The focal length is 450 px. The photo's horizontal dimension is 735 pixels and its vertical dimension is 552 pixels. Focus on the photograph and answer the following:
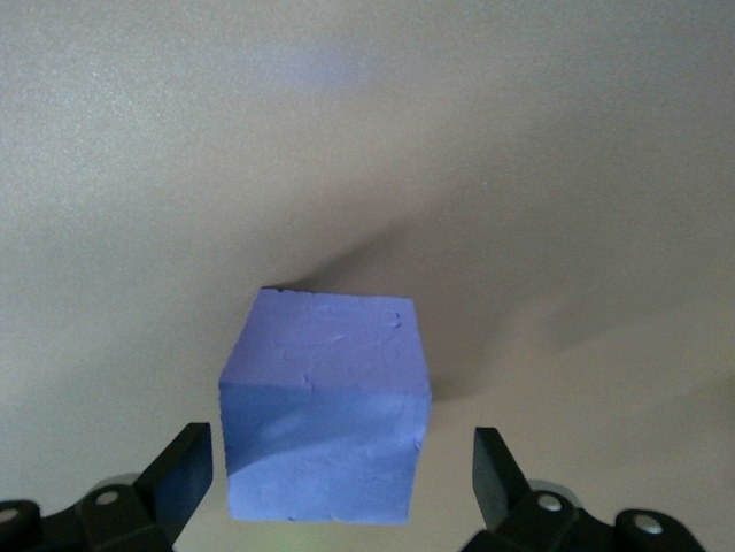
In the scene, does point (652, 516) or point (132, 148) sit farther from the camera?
point (132, 148)

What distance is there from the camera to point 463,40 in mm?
139

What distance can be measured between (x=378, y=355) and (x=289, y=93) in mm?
90

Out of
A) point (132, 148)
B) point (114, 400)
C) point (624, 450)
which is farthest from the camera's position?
point (624, 450)

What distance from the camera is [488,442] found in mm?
138

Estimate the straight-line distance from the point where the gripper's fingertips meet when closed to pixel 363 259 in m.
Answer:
0.071

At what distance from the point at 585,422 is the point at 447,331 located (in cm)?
9.0

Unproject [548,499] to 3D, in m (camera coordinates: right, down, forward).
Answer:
(0.042, 0.052, 0.106)

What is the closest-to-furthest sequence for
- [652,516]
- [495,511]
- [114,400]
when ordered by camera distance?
1. [652,516]
2. [495,511]
3. [114,400]

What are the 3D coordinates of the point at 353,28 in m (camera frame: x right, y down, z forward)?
(-0.006, -0.078, 0.137)

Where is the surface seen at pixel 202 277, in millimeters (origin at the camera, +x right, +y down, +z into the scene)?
(-65, -1, 173)

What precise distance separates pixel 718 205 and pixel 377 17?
142 millimetres

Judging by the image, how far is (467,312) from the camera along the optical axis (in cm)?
18.4

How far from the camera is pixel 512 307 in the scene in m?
0.184

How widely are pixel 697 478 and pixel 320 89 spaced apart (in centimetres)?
27.0

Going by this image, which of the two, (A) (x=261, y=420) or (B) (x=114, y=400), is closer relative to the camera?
(A) (x=261, y=420)

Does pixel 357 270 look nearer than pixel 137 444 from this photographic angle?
Yes

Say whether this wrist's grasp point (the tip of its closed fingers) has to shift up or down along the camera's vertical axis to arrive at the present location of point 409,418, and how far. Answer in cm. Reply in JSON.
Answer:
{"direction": "up", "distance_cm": 2.2}

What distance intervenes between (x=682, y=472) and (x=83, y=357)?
29.8cm

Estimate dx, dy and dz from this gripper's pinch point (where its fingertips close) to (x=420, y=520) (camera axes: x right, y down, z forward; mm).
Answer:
(38, 69, 79)

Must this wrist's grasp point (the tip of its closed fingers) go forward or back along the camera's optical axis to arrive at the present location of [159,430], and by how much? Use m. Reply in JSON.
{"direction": "forward", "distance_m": 0.042}

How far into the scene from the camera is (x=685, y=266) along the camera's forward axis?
0.582 feet

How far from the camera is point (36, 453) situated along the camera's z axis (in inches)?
8.28

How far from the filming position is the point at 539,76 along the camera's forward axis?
14.5cm

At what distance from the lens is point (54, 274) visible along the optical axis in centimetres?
16.9

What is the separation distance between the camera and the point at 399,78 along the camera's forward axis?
5.66 inches

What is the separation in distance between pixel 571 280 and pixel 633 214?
33 millimetres
